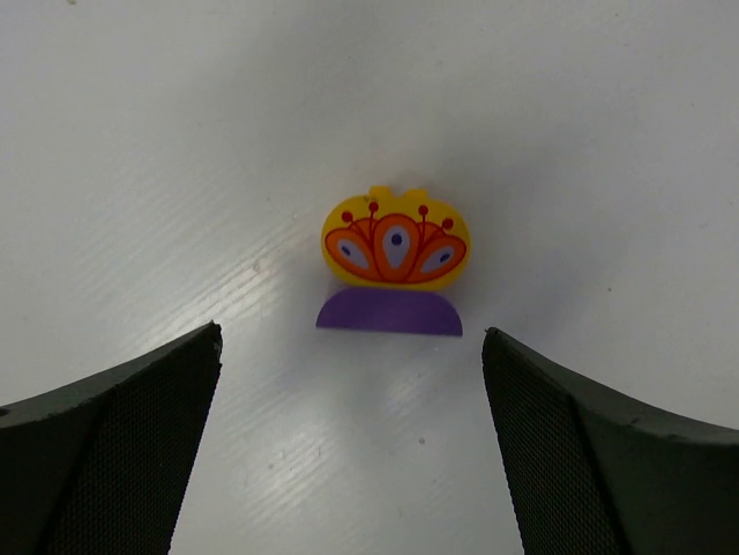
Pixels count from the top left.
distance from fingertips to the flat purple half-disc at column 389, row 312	46 mm
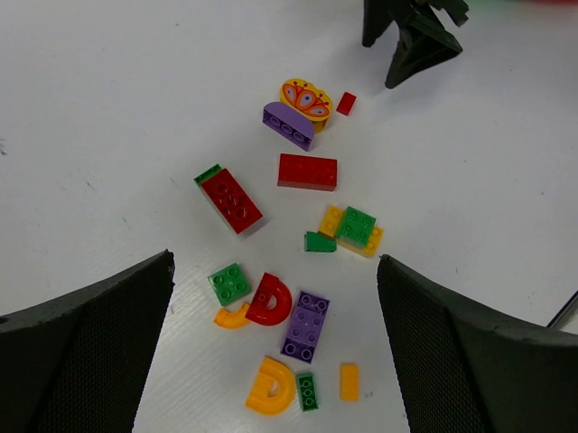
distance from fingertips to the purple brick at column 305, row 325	213 mm
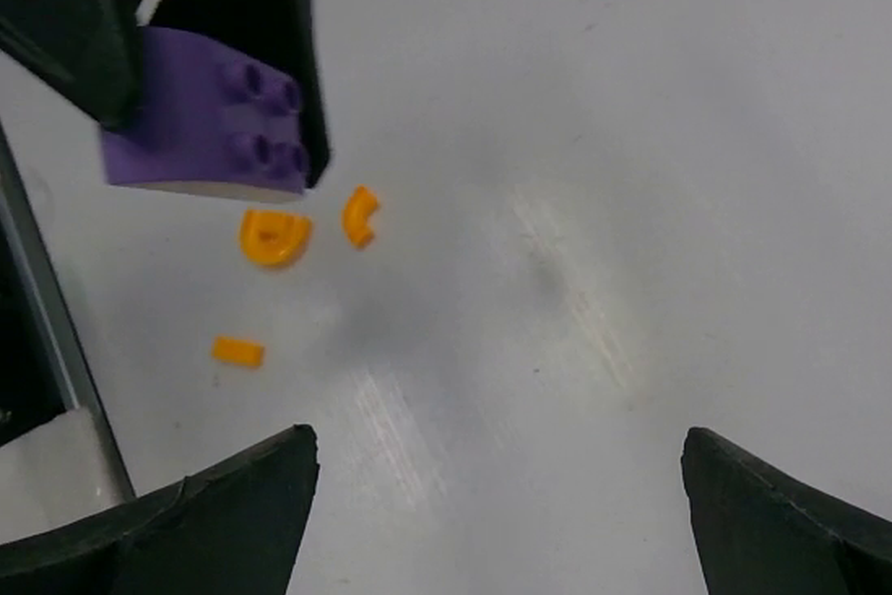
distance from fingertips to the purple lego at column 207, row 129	95 mm
